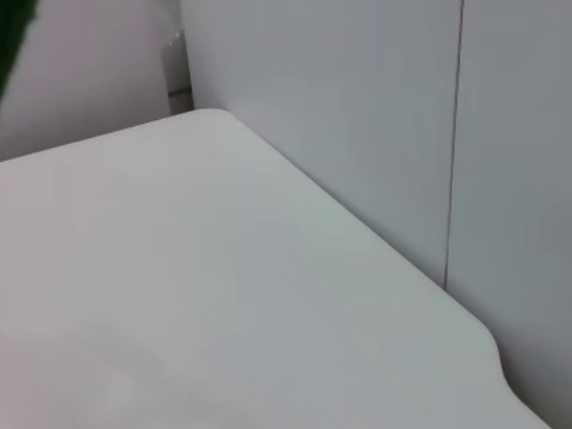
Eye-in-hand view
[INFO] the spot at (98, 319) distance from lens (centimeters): 52.5
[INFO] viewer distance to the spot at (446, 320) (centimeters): 49.6
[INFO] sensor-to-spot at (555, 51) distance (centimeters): 37.5
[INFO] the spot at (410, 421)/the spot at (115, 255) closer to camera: spot at (410, 421)
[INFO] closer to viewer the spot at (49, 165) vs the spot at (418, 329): spot at (418, 329)
